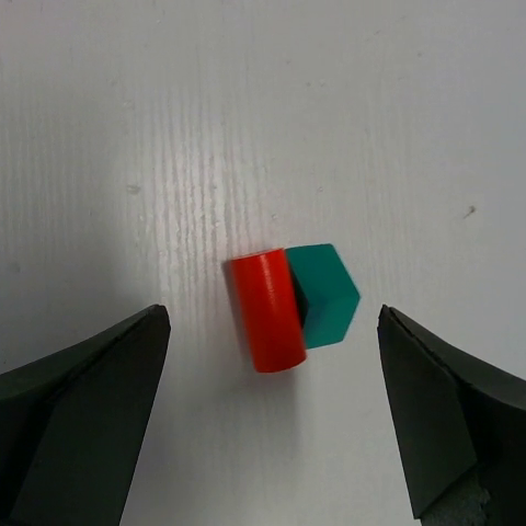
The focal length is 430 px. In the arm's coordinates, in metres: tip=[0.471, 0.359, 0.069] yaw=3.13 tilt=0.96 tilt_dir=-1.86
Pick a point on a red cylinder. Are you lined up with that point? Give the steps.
Red cylinder: at (266, 310)
Where the gripper would land if lowered straight down: (249, 310)
Gap right in the picture ≈ 0.006 m
Gap up in the picture ≈ 0.000 m
Picture right, in the arm's axes = (cos(yaw), sin(yaw)) = (cos(3.13), sin(3.13)) = (-1.000, 0.012)
Picture up, in the arm's axes = (-sin(yaw), cos(yaw)) = (-0.012, -1.000)
Move = gap right × picture right + gap up × picture up = 0.006 × (-1.000, 0.012) + 0.000 × (-0.012, -1.000) = (-0.006, 0.000) m
New position = tip + move = (0.471, 0.359) + (-0.006, 0.000) = (0.465, 0.359) m
Distance to move = √((-0.006)² + 0.000²) = 0.006 m
Lined up (within 0.02 m)? 0.006 < 0.02, so yes
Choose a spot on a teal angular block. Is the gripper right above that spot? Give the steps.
Teal angular block: at (326, 294)
Where the gripper would land if lowered straight down: (249, 310)
Gap right in the picture ≈ 0.032 m
Gap up in the picture ≈ 0.007 m
Picture right, in the arm's axes = (cos(yaw), sin(yaw)) = (cos(3.13), sin(3.13)) = (-1.000, 0.012)
Picture up, in the arm's axes = (-sin(yaw), cos(yaw)) = (-0.012, -1.000)
Move = gap right × picture right + gap up × picture up = 0.032 × (-1.000, 0.012) + 0.007 × (-0.012, -1.000) = (-0.032, -0.007) m
New position = tip + move = (0.471, 0.359) + (-0.032, -0.007) = (0.439, 0.352) m
Distance to move = √((-0.032)² + (-0.007)²) = 0.033 m
Lined up (within 0.02 m)? 0.033 ≥ 0.02, so no
